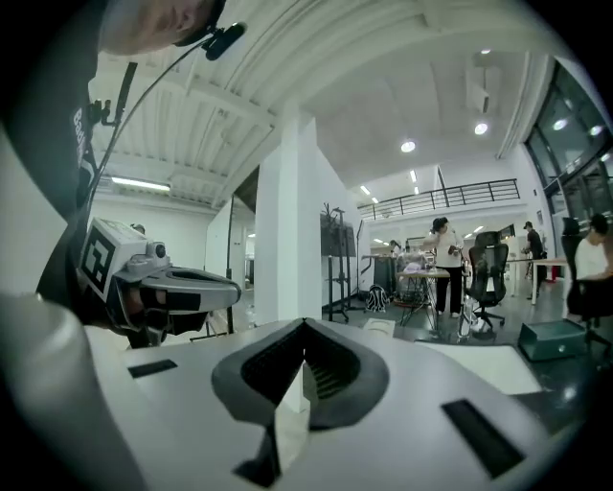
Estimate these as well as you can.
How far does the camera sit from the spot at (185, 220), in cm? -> Approximately 295 cm.
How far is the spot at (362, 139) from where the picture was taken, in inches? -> Approximately 174 in.
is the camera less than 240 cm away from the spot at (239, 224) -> No.
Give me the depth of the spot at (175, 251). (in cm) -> Approximately 273 cm.
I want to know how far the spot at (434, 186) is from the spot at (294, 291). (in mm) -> Approximately 7580 mm.
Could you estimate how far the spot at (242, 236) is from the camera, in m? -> Approximately 4.11 m.
